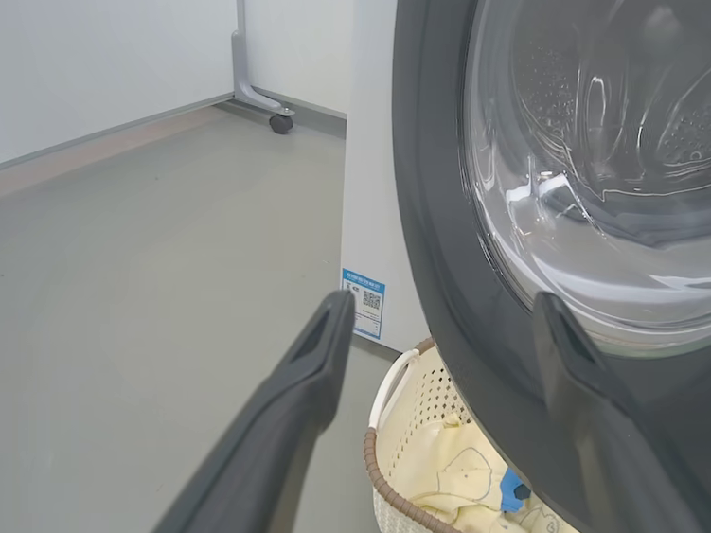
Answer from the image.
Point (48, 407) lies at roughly 0.627 m from the camera.
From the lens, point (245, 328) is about 0.738 m away.
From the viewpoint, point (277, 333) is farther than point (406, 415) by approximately 0.183 m.
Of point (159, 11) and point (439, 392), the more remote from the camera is point (159, 11).
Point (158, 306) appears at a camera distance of 0.770 m.
